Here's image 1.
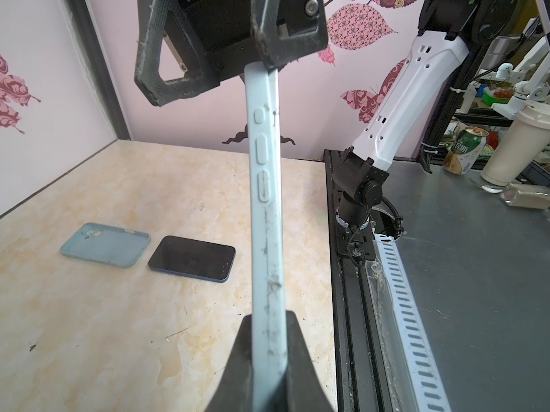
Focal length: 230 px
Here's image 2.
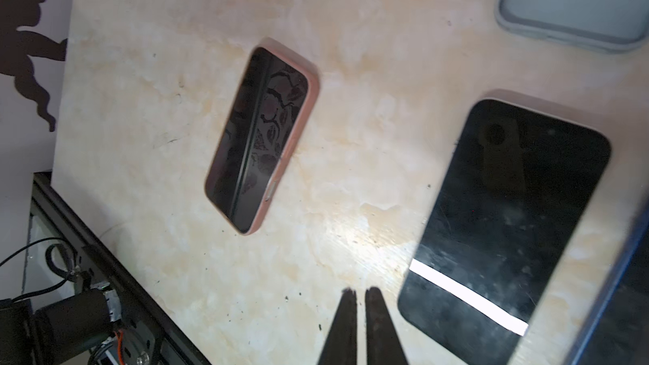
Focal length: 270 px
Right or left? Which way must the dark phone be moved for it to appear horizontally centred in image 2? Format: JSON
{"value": "left"}
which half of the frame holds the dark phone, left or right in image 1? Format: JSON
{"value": "left"}
